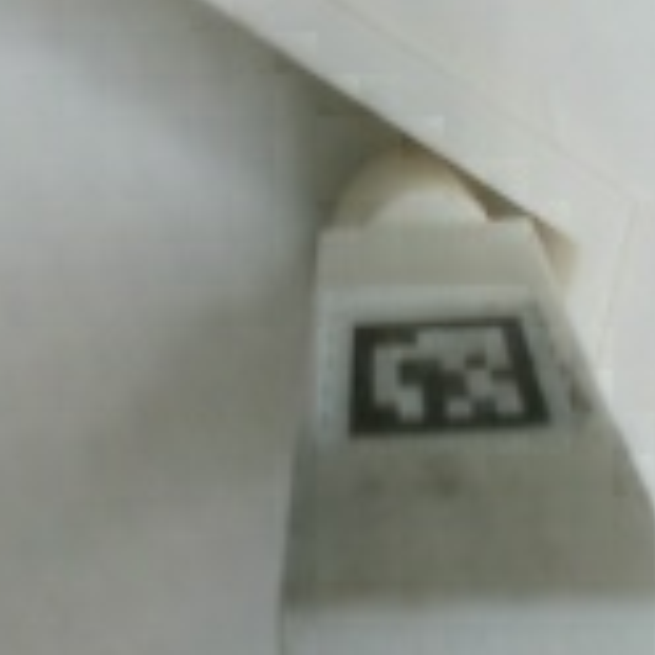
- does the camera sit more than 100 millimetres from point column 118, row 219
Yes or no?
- Yes
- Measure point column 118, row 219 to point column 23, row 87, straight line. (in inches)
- Approx. 0.8 inches
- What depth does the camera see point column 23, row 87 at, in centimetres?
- Approx. 14.9 centimetres
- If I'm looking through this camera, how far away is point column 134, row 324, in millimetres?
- Approx. 156 millimetres
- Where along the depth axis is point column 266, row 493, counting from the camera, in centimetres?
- Approx. 16.1 centimetres
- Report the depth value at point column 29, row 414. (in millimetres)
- Approx. 158 millimetres
